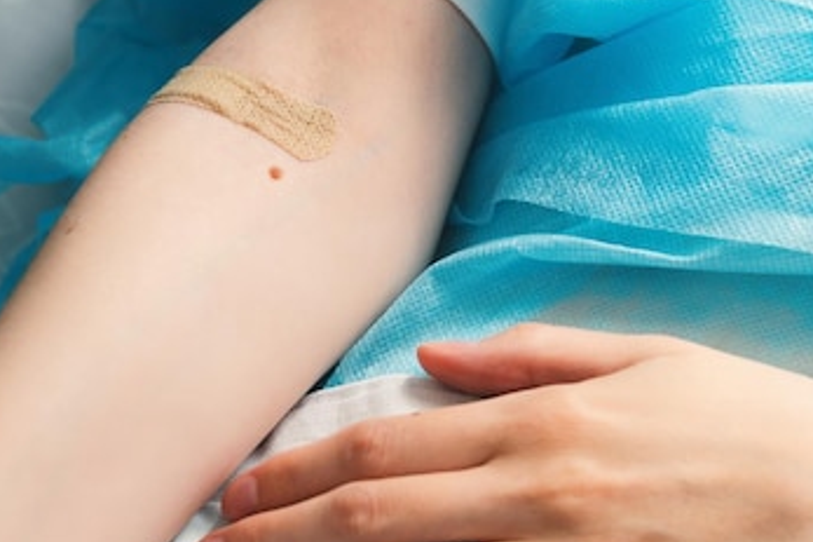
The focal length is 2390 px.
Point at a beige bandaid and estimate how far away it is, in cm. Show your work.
Location: (256, 109)
Edge pixels: (172, 78), (333, 139)
Apparent size = sqrt((333 - 172)^2 + (139 - 78)^2) = 172 px
True size ≈ 4.6 cm
Depth = focal length * true size / apparent size = 2390 * 4.6 / 172 = 63.9 cm
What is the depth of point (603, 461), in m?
0.584
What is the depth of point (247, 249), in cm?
61.5
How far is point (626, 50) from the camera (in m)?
0.655
